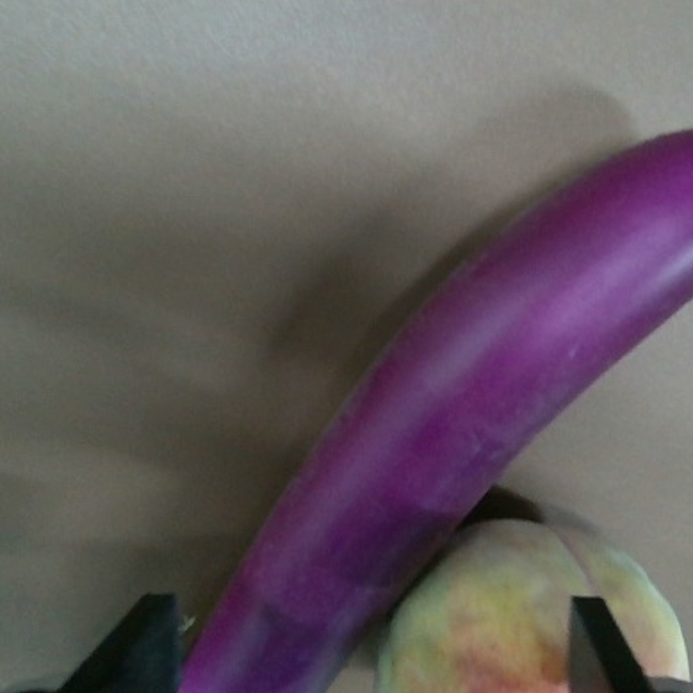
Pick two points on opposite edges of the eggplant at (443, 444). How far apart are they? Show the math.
Real size: about 3.6 cm
Edges: (366, 374), (488, 486)
Apparent size = sqrt((488 - 366)^2 + (486 - 374)^2) = 166 px
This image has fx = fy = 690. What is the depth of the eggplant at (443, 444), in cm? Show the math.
Depth = focal length * real size / apparent size = 690 * 3.6 / 166 = 15.0 cm
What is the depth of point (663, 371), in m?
0.20
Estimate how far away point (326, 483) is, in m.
0.15
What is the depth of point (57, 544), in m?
0.17
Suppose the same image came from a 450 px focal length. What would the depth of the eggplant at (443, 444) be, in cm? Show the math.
Depth = focal length * real size / apparent size = 450 * 3.6 / 166 = 9.8 cm
